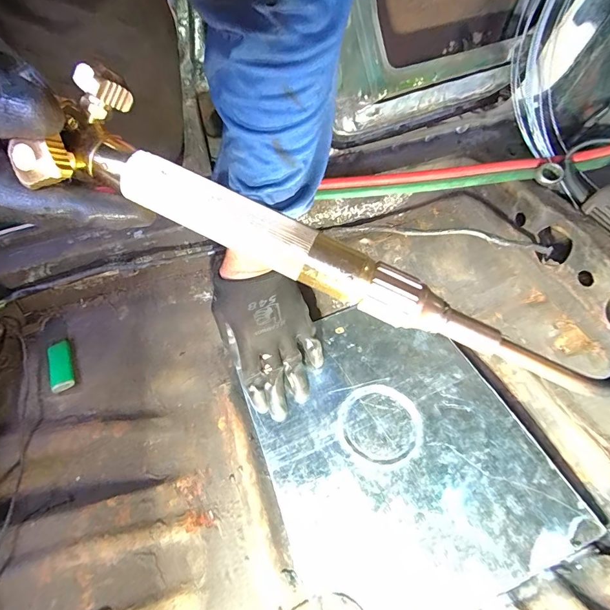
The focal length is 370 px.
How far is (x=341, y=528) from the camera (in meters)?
0.39

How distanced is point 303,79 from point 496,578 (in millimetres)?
454

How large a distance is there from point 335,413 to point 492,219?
371 mm

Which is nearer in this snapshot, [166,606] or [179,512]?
[166,606]

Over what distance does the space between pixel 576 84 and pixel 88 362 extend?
2.670ft

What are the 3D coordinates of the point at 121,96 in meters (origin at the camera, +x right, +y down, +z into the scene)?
(-0.092, -0.105, 0.174)

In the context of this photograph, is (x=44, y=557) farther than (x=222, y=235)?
Yes

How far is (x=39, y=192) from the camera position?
16.6 centimetres

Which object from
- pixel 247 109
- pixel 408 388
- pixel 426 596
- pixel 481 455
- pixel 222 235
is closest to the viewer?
pixel 222 235

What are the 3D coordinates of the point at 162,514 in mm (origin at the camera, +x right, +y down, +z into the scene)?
(-136, 195, 360)

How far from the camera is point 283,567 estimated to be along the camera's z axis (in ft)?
1.19

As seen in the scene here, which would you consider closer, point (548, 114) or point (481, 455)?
point (481, 455)

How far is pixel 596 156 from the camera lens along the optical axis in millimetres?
527

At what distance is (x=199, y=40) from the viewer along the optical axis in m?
0.35

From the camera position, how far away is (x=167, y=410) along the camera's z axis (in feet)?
1.41

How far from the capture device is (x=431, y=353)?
0.48 metres

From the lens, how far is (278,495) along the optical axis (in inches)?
15.82

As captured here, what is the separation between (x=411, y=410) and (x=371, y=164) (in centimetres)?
34.1

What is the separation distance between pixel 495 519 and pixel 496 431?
8.3cm

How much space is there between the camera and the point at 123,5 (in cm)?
36.9

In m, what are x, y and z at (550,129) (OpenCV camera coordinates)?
(0.342, -0.248, 0.523)

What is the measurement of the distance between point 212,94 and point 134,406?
0.34 m

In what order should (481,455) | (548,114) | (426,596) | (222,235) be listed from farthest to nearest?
(548,114) > (481,455) > (426,596) > (222,235)
